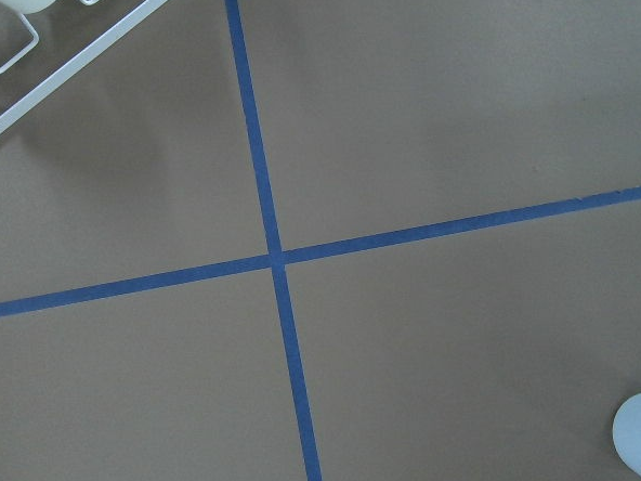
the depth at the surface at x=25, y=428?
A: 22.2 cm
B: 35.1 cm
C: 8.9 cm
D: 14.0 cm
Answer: B: 35.1 cm
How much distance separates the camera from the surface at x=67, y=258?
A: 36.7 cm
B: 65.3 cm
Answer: A: 36.7 cm
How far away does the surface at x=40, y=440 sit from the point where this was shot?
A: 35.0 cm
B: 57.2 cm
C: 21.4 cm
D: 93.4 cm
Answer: A: 35.0 cm
